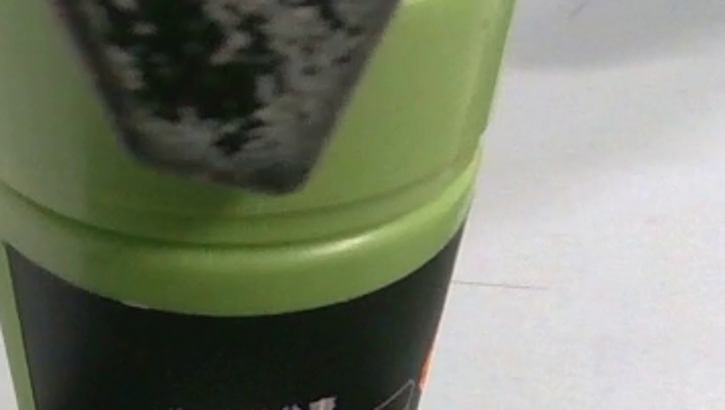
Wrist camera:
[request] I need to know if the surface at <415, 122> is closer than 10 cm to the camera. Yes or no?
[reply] Yes
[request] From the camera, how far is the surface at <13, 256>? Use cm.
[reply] 7.9 cm or so.
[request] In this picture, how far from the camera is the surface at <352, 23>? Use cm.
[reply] Maybe 5.6 cm.
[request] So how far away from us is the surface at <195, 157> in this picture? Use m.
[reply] It's about 0.062 m away.
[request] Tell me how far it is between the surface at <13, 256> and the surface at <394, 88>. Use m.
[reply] Somewhere around 0.039 m.
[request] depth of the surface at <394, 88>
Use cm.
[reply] Around 6.9 cm.
